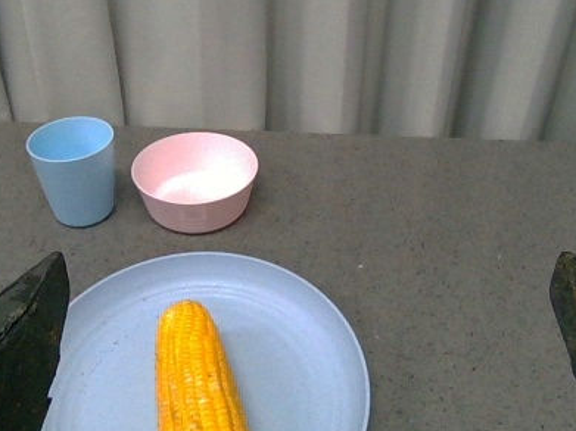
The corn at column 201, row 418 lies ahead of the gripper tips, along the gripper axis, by 12.8 cm.
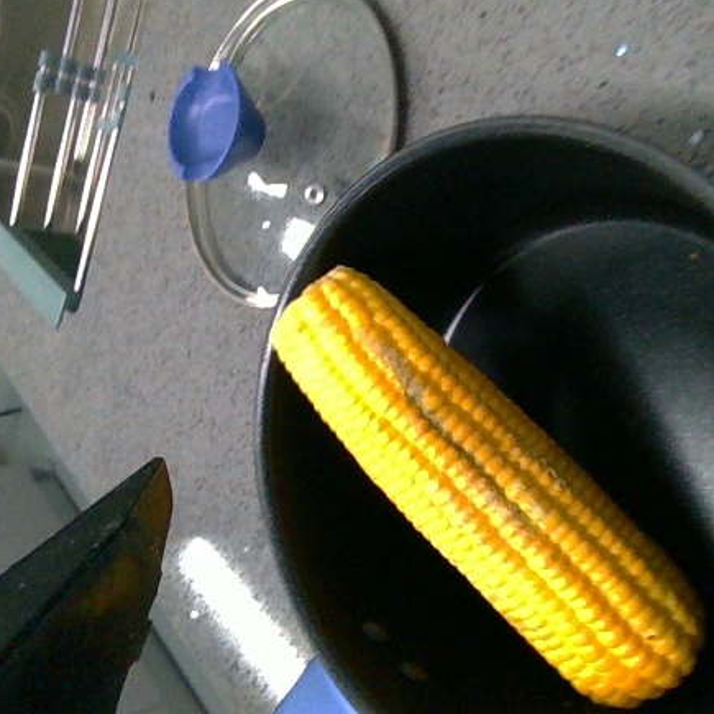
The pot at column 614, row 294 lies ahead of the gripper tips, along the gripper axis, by 12.0 cm.
